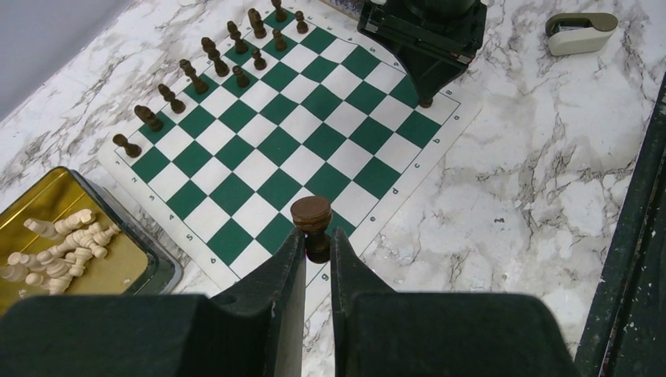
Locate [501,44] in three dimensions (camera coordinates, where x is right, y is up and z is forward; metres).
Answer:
(0.201, 0.180, 0.411)

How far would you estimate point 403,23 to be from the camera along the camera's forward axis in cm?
26.0

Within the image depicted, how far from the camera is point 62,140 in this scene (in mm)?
434

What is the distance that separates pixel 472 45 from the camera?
272 millimetres

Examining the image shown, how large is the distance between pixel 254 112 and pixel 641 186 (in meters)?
0.411

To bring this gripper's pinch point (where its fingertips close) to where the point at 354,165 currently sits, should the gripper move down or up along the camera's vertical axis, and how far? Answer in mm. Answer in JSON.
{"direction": "up", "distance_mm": 48}

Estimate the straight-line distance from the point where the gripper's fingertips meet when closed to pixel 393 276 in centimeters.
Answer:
18.8

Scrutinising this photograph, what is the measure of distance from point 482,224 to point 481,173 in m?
0.054

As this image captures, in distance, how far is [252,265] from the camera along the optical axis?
336mm

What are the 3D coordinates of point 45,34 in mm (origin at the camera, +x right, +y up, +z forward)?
(-406, 221, 470)

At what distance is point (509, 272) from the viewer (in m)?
0.305

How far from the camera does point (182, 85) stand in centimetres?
44.4

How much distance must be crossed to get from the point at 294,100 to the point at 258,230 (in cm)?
16.5

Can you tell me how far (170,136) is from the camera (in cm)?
41.4

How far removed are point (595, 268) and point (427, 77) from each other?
0.229 metres

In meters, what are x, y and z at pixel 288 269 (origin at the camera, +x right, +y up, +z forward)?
(-0.013, -0.022, 0.097)

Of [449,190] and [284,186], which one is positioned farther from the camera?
[284,186]

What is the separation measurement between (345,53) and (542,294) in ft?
1.125

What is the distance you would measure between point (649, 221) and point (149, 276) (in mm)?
453

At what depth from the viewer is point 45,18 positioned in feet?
1.518

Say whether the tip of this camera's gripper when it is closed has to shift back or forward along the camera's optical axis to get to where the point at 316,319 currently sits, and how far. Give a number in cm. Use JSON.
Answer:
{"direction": "forward", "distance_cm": 16.0}

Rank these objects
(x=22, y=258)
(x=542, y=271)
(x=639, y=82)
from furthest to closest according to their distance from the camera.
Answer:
(x=639, y=82) → (x=22, y=258) → (x=542, y=271)

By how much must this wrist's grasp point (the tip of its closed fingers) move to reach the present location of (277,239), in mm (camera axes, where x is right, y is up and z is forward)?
(-52, -29, 195)

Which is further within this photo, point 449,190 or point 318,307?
point 449,190

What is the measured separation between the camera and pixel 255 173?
0.377 metres

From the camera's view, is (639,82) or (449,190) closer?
(449,190)

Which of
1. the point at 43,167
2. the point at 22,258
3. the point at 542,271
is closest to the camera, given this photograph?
the point at 542,271
